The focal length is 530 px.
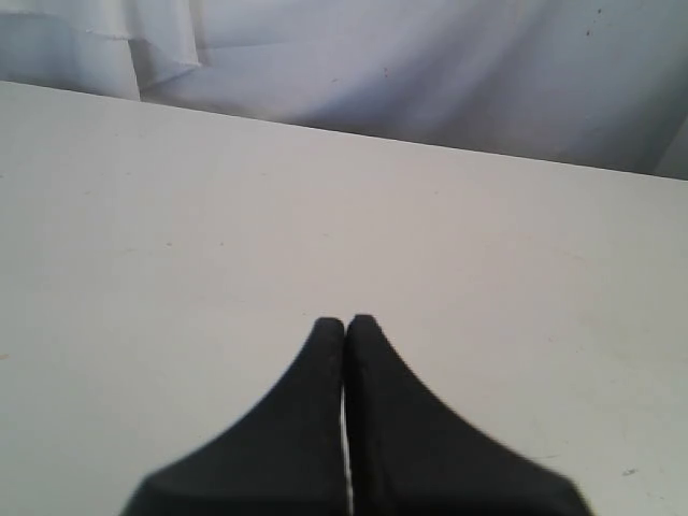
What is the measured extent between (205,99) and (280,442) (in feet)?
2.492

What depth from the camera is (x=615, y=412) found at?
347mm

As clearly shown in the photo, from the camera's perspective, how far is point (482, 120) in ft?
2.504

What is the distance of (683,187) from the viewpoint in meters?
0.649

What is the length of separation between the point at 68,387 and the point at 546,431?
11.38 inches

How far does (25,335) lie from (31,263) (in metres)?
0.078

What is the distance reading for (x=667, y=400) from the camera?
1.183 feet

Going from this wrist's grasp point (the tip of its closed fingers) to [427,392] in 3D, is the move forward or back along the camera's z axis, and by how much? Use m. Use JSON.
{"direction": "back", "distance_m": 0.035}

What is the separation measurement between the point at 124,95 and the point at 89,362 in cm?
52.4

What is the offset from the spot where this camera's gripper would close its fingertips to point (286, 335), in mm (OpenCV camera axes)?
(-40, 39, 249)

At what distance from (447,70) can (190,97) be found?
36.6 cm

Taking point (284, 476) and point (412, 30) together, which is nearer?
point (284, 476)

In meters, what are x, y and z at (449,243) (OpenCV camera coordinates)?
(0.100, 0.009, 0.491)

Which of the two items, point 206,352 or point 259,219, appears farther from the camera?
point 259,219

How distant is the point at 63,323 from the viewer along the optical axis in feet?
1.170

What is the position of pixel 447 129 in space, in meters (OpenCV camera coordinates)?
(0.154, -0.152, 0.772)

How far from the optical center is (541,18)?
68.0 centimetres

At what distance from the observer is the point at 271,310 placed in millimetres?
389

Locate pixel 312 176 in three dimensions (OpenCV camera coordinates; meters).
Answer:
(-0.032, -0.062, 0.571)

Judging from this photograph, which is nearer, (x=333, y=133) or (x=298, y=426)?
(x=298, y=426)

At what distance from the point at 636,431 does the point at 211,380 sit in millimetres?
269

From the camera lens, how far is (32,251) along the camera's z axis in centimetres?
41.5

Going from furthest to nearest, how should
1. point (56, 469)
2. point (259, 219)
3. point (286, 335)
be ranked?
point (259, 219), point (286, 335), point (56, 469)

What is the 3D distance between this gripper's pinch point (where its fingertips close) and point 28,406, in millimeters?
263

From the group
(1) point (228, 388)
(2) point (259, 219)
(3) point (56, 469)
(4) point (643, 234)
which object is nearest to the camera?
(3) point (56, 469)

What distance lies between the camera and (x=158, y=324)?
36.5cm

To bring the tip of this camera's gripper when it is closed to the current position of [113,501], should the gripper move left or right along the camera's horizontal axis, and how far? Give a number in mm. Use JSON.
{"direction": "left", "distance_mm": 115}
